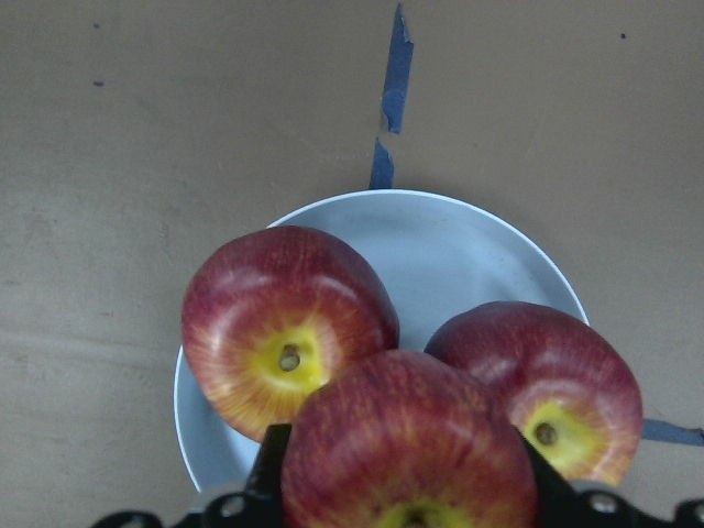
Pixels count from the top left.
Input: Is the plate at (446, 257) inside 16 centimetres of the manipulator's finger tips?
Output: Yes
